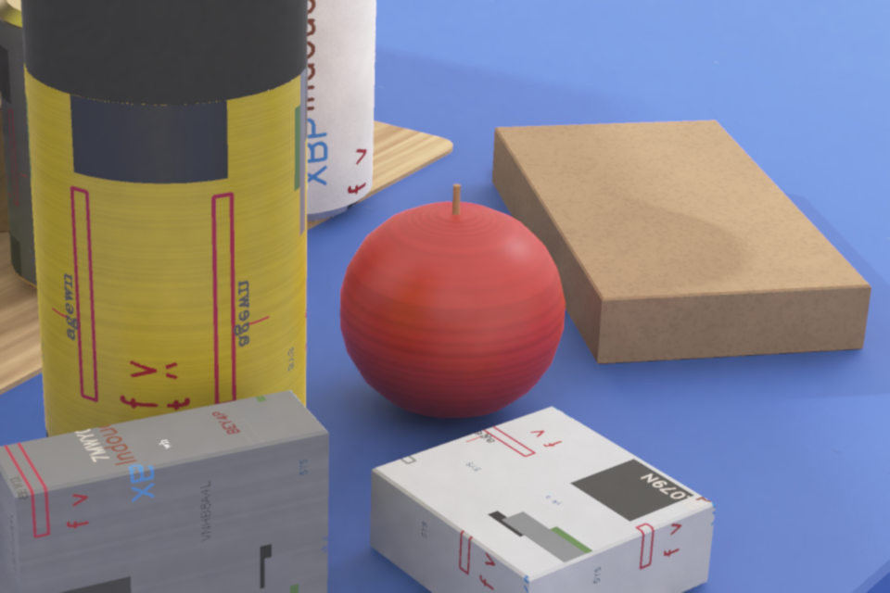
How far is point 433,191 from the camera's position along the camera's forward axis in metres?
0.847

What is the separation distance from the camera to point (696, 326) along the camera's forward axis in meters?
0.699

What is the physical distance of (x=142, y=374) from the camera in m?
0.521

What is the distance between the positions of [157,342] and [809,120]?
1.684ft

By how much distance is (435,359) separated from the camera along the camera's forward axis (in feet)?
2.033

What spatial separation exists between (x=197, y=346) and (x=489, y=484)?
0.100m

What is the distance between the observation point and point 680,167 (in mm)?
810

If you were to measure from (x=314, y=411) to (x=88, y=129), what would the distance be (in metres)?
0.189

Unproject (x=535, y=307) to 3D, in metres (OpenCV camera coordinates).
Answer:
(0.029, 0.003, 0.627)

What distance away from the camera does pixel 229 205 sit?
50.6 centimetres

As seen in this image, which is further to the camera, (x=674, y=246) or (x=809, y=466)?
(x=674, y=246)

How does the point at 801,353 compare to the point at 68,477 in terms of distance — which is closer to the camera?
the point at 68,477

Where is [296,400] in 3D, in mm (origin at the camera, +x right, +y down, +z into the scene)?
(-40, 28, 516)

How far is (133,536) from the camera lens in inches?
19.16

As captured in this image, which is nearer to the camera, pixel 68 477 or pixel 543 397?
pixel 68 477

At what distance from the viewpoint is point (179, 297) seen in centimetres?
51.2

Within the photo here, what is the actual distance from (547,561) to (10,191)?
0.296m
